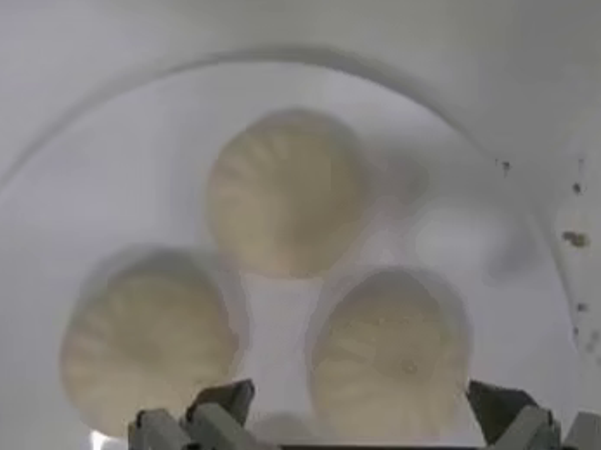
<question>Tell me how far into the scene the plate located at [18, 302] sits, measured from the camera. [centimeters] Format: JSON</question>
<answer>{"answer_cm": 28.5}</answer>
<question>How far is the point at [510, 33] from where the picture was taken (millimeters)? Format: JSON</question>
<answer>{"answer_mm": 320}</answer>
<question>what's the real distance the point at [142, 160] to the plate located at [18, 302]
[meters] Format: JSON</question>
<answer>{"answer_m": 0.093}</answer>
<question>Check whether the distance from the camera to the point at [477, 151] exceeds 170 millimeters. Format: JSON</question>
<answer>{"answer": true}</answer>
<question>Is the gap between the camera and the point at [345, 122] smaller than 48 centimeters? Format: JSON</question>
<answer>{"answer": true}</answer>
